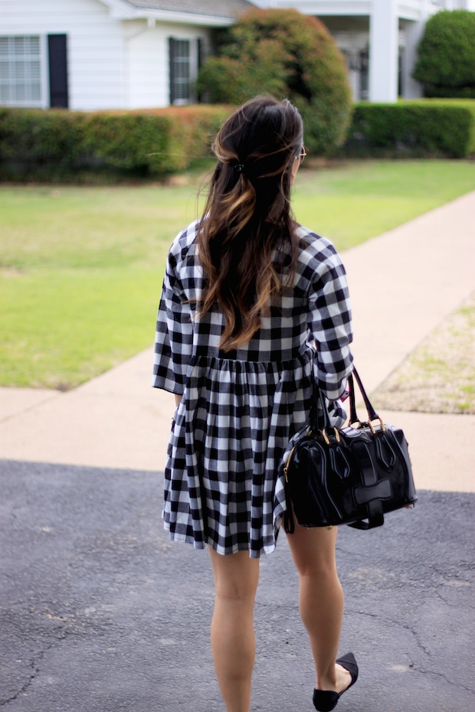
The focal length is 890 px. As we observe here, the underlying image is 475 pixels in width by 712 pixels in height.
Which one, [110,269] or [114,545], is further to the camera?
[110,269]

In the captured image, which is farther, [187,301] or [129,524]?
[129,524]

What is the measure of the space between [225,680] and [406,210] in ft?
43.2

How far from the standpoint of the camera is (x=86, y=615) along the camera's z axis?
3.41 m

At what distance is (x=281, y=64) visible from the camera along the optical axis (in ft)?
68.7

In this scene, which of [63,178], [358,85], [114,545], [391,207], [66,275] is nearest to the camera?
[114,545]

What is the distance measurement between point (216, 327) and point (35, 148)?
1775 cm

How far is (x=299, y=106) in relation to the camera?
21344 mm

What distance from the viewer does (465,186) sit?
18.2 metres

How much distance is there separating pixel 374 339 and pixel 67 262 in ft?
16.6

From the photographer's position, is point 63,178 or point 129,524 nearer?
point 129,524

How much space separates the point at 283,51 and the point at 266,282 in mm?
19839

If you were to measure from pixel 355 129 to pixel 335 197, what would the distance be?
30.6ft

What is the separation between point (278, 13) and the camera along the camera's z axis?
69.9 ft

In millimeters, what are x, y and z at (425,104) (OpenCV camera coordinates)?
(5089, -6809, 24172)

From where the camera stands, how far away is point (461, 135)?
23906 millimetres

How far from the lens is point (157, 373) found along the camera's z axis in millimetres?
2584

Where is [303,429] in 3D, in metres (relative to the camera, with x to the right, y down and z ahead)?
(0.18, 0.20, 2.41)

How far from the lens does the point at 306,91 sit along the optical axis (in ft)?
72.5

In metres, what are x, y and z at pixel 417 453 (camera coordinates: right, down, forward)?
(1.00, 0.54, 4.96)

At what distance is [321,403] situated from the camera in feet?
8.02

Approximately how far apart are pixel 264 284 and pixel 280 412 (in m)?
0.35

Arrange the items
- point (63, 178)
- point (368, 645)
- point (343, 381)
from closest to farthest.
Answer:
point (343, 381), point (368, 645), point (63, 178)
